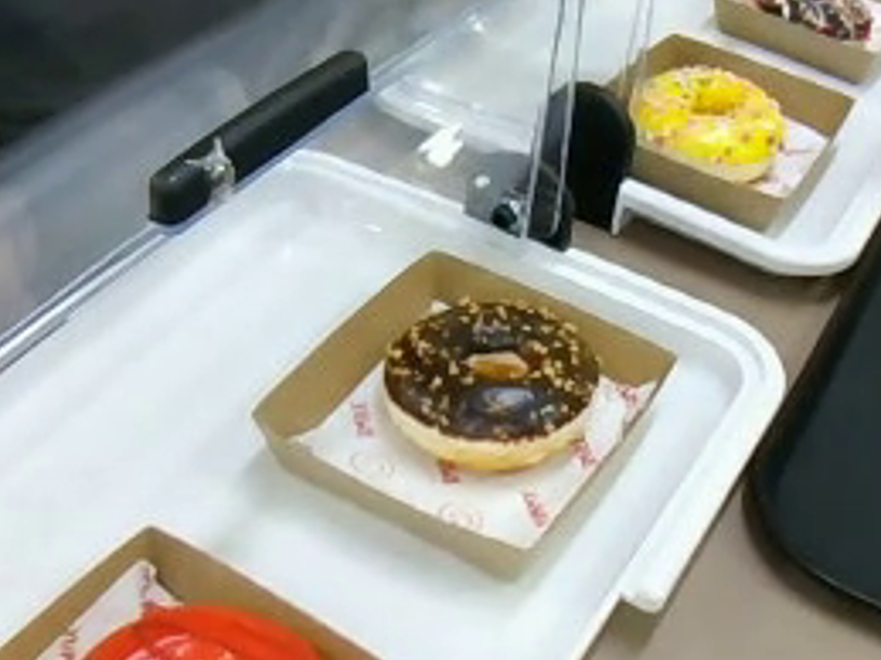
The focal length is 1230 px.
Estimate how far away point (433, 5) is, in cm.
43.4
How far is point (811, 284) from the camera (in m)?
0.64
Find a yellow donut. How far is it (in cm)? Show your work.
Pixel: (712, 120)
Edge pixels: (645, 86), (776, 151)
Size in the image = √((776 - 645)² + (151 - 86)²) = 146 px
True size ≈ 8.7 cm
Distance from the camera = focal length · true size / size in the image = 1230 · 8.7 / 146 = 73.3 cm
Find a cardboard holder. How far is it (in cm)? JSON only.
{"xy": [318, 386], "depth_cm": 52.2}
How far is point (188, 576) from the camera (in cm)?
44.7
